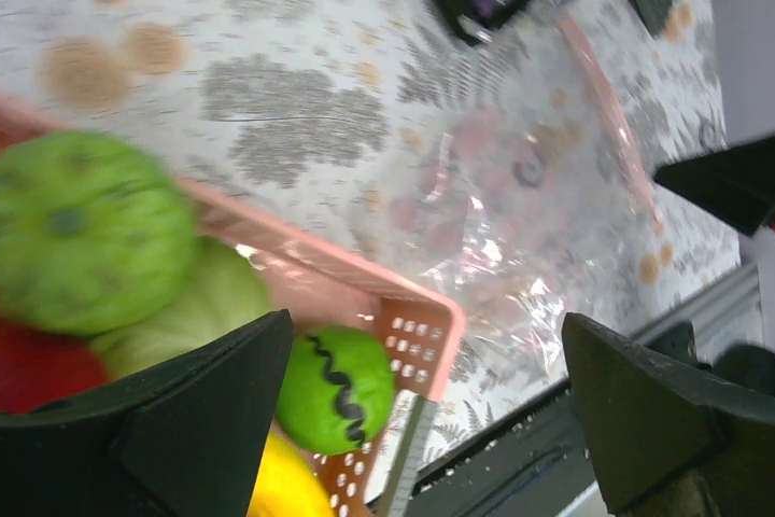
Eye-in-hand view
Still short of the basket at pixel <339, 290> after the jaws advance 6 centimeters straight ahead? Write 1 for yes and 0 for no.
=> 1
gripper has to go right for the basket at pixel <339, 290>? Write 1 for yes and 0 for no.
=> 0
